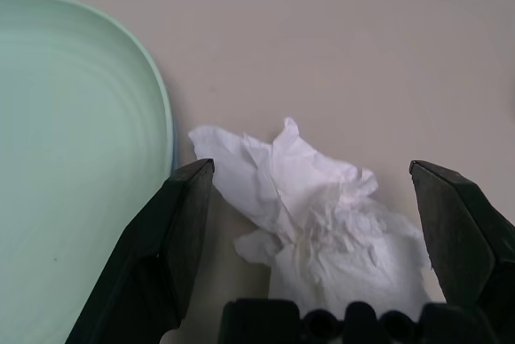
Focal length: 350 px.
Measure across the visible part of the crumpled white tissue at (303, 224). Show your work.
True size: about 5.9 cm
Edge pixels: (257, 262), (370, 171)
Size in the image = sqrt((370 - 257)^2 + (262 - 171)^2) = 145 px
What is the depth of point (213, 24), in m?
0.211
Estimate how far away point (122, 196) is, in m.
0.147
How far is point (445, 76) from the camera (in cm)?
19.4
